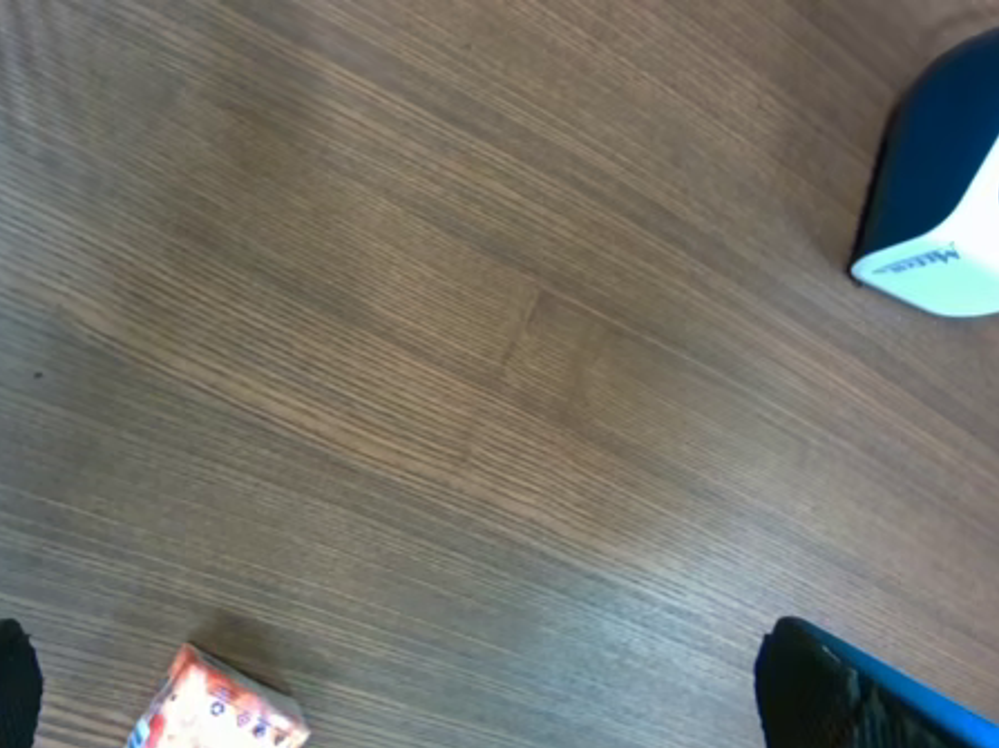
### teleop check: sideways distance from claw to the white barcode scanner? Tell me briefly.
Roughly 25.3cm right for the white barcode scanner.

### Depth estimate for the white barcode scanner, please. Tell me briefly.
Maybe 30.9cm.

